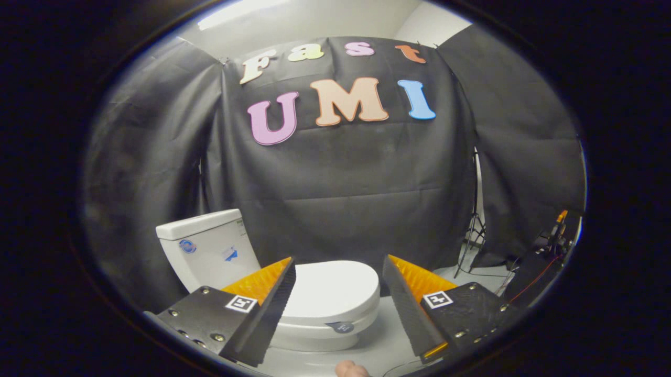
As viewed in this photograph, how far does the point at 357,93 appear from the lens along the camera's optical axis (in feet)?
2.408

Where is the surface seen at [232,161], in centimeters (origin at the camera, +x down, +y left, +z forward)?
(-22.0, 59.9, 80.7)

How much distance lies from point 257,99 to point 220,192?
25.16 inches

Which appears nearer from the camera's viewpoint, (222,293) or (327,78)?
(222,293)

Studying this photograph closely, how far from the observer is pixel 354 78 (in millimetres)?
724

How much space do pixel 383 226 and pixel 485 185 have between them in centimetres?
68.7

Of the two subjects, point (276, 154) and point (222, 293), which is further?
point (276, 154)

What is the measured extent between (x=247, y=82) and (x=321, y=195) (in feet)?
3.195

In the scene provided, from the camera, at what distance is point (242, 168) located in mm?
820

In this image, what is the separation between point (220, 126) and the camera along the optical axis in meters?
0.749

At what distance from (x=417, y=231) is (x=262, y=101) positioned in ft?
3.837

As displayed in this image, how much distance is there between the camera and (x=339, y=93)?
73.5cm

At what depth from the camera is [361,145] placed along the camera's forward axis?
0.777 m

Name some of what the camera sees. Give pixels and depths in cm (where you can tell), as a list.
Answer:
- toilet lid (330, 287)
- bowl (319, 339)
- tripod (472, 235)
- cistern (209, 250): 37.8 cm

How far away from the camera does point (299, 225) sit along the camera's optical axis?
32.82 inches

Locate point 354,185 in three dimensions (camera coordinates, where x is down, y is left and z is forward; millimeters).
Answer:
(-52, -65, 796)

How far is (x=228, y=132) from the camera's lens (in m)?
0.781
